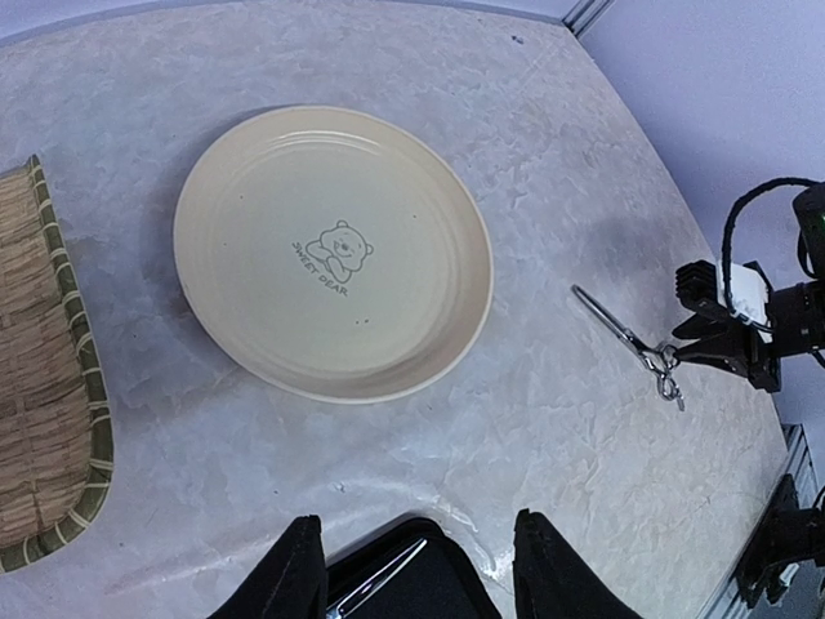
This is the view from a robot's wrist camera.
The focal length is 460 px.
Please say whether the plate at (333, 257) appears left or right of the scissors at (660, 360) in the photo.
left
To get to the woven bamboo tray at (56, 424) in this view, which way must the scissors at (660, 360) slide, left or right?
left
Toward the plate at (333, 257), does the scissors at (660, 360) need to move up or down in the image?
up
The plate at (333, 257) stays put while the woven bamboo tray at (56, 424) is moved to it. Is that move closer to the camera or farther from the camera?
farther
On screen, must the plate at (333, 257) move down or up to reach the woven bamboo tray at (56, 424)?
down
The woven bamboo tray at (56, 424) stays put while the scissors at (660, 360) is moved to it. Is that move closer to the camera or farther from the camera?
closer
